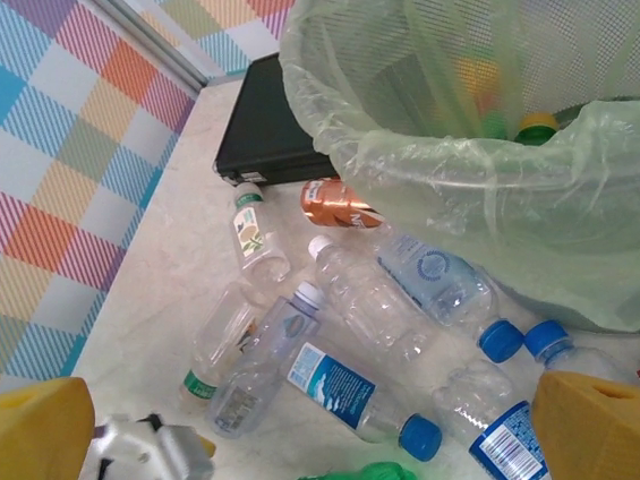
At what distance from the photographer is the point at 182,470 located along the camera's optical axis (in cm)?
26.8

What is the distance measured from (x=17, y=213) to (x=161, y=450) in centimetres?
59.0

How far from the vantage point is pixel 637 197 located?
0.115 m

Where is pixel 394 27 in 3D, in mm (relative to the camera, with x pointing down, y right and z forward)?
(-144, 51, 300)

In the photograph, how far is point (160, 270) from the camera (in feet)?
2.301

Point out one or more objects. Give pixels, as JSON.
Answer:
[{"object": "clear liner", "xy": [445, 168]}]

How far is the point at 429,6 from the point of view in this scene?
30.9 cm

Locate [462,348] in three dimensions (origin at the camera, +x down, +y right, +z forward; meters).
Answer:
(0.097, 0.128, 0.404)

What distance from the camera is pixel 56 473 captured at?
80 millimetres

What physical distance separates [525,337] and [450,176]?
0.846ft

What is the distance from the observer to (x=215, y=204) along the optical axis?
694mm

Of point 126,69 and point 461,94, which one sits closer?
point 461,94

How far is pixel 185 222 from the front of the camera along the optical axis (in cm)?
71.8

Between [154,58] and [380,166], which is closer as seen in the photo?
[380,166]

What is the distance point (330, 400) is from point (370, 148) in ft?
0.938

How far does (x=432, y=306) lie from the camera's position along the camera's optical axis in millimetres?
382

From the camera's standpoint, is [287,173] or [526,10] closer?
[526,10]

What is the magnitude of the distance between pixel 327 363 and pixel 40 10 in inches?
28.47
